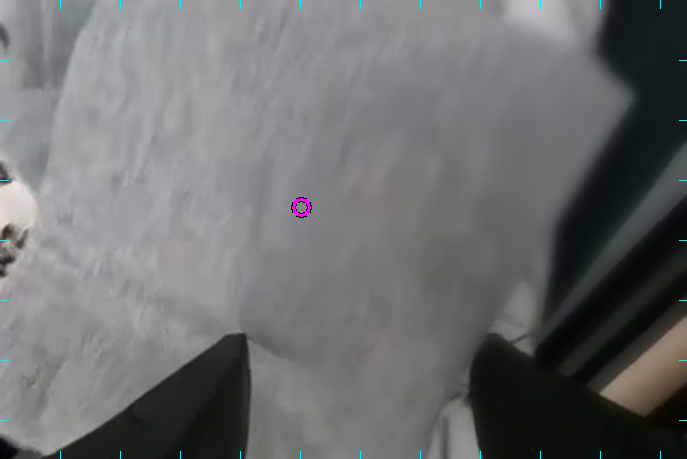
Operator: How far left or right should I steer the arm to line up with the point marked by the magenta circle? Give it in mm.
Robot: left 10 millimeters
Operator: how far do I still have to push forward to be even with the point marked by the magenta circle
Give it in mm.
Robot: 20 millimeters
